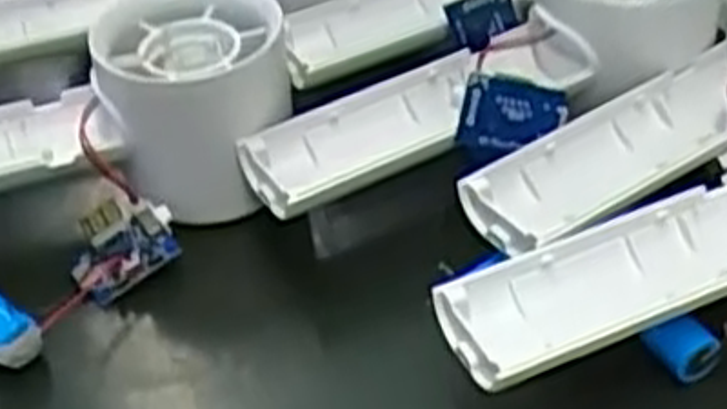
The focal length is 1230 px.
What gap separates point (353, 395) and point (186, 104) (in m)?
0.096

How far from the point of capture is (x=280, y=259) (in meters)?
0.380

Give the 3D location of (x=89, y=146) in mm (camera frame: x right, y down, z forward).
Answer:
(-79, -17, 358)

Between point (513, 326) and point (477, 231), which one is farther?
point (477, 231)

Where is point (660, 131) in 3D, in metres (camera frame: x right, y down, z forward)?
(0.088, -0.021, 0.365)

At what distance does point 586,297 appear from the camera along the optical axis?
1.030 feet

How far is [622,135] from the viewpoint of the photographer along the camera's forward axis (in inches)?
14.33

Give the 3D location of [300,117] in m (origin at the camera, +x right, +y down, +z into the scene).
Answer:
(-0.018, -0.026, 0.364)

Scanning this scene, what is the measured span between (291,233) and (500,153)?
0.072m

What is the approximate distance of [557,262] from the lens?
31.7 cm

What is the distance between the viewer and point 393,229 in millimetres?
391

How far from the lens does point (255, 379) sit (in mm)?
333

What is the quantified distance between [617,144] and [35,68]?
209 millimetres

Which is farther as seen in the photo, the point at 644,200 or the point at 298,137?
the point at 298,137

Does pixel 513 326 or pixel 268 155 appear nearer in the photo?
pixel 513 326

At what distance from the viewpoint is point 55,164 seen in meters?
0.362

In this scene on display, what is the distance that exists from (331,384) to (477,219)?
6.0cm

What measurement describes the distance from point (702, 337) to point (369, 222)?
0.120m

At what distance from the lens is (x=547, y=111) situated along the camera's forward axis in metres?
0.351

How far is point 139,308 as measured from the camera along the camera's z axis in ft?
1.182

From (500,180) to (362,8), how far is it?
106 millimetres
